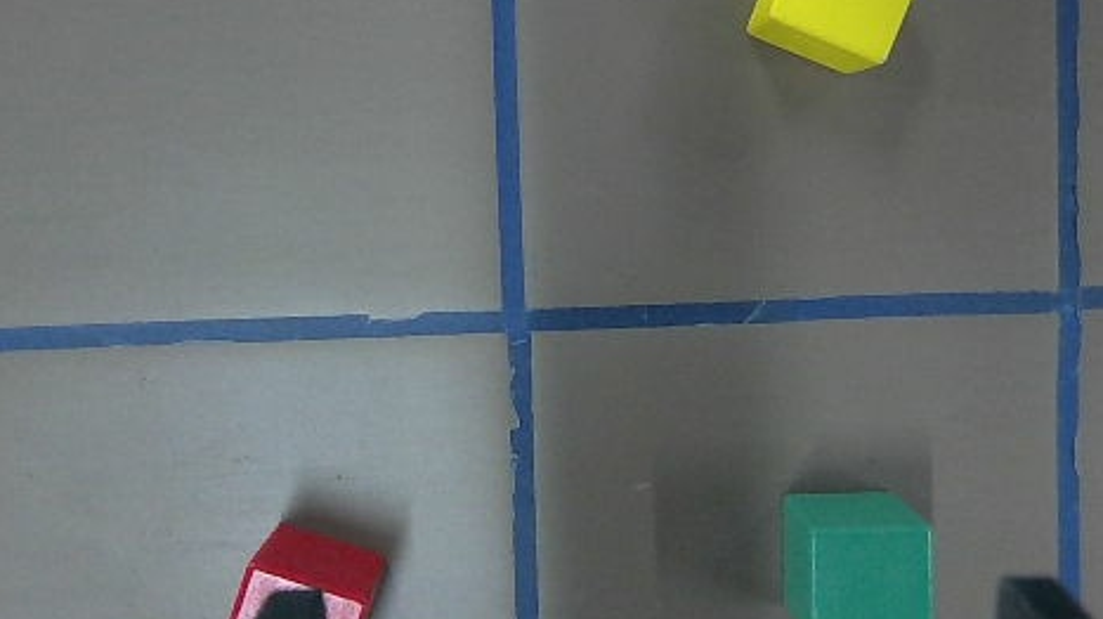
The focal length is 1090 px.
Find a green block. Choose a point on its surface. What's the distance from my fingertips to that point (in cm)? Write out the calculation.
Where the fingertips would meet: pixel (653, 606), depth ≈ 16.0 cm
Green block: pixel (858, 572), depth ≈ 43.1 cm
Forward = object depth − fingertip depth = 43.1 − 16.0 = 27.1 cm
Right of the fingertips ≈ 10.1 cm
Down from the fingertips ≈ 8.5 cm
Straight-line distance = √(forward² + right² + down²) = √(27.1² + 10.1² + 8.5²) = 30.1 cm
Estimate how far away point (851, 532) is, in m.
0.432
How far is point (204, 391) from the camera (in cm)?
47.0
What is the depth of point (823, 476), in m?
0.478
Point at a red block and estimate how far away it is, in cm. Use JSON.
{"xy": [331, 558], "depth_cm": 45.9}
